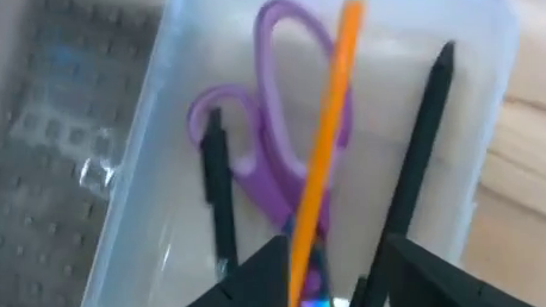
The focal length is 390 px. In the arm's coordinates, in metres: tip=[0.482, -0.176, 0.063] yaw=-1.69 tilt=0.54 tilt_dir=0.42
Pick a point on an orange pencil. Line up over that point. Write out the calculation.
Orange pencil: pixel (316, 169)
Where the gripper would land: (375, 246)
Offset right in the image ~ -0.019 m
Offset up in the image ~ 0.032 m
Image right, in the arm's axes = (cos(yaw), sin(yaw)) = (cos(-1.69), sin(-1.69)) = (-0.119, -0.993)
Image up, in the arm's axes = (-sin(yaw), cos(yaw)) = (0.993, -0.119)
Move = offset right * image right + offset up * image up = -0.019 * (-0.119, -0.993) + 0.032 * (0.993, -0.119) = (0.034, 0.015) m
New position = tip + move = (0.482, -0.176) + (0.034, 0.015) = (0.516, -0.161) m
Length of the move = sqrt(0.034**2 + 0.015**2) = 0.037 m
Lined up to begin with (within 0.02 m)? 0.037 >= 0.02, so no
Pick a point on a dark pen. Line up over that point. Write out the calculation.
Dark pen: pixel (370, 296)
Where the gripper would land: (375, 246)
Offset right in the image ~ -0.002 m
Offset up in the image ~ -0.020 m
Image right, in the arm's axes = (cos(yaw), sin(yaw)) = (cos(-1.69), sin(-1.69)) = (-0.119, -0.993)
Image up, in the arm's axes = (-sin(yaw), cos(yaw)) = (0.993, -0.119)
Move = offset right * image right + offset up * image up = -0.002 * (-0.119, -0.993) + (-0.020) * (0.993, -0.119) = (-0.020, 0.004) m
New position = tip + move = (0.482, -0.176) + (-0.020, 0.004) = (0.462, -0.172) m
Length of the move = sqrt((-0.020)**2 + 0.004**2) = 0.02040 m
Lined up to begin with (within 0.02 m)? 0.02040 >= 0.02, so no
